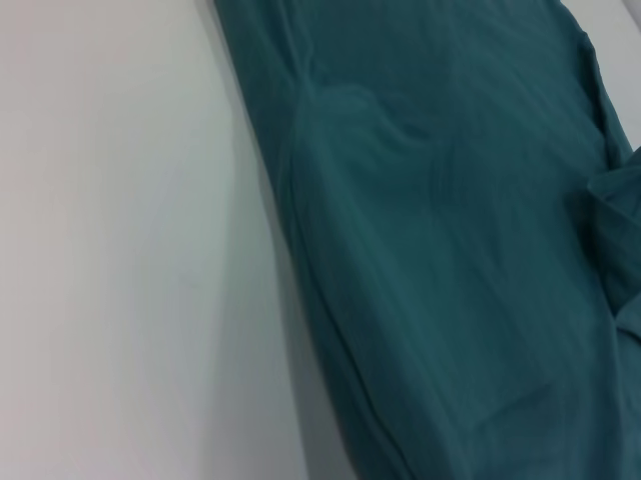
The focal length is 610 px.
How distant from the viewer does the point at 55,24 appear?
0.233 m

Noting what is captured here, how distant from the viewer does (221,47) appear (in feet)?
0.941

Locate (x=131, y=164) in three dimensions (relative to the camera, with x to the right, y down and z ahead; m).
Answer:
(-0.066, -0.029, 0.223)

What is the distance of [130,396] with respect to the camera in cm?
18.0

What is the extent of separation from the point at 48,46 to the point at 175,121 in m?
0.052

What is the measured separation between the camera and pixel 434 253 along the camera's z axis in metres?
0.310

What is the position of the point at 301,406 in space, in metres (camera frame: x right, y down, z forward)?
(-0.004, 0.058, 0.215)

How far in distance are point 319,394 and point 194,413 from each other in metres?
0.052

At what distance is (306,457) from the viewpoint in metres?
0.207

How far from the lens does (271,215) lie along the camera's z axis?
253 mm

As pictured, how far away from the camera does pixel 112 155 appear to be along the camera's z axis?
21.9 cm

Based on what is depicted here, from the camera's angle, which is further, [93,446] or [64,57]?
[64,57]

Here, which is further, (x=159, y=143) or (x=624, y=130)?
(x=624, y=130)

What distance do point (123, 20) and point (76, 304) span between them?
0.435 feet

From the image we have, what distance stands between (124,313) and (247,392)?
48mm

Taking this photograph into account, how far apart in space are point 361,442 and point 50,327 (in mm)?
113

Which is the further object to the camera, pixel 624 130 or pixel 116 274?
pixel 624 130

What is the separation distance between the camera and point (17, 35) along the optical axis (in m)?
0.219

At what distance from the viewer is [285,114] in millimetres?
276

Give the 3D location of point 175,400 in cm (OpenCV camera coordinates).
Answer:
(-4.2, 4.8, 18.8)

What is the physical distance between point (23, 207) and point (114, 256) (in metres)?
0.031

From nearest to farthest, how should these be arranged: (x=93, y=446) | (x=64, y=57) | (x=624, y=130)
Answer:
(x=93, y=446) → (x=64, y=57) → (x=624, y=130)

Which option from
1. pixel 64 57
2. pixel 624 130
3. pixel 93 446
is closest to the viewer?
pixel 93 446
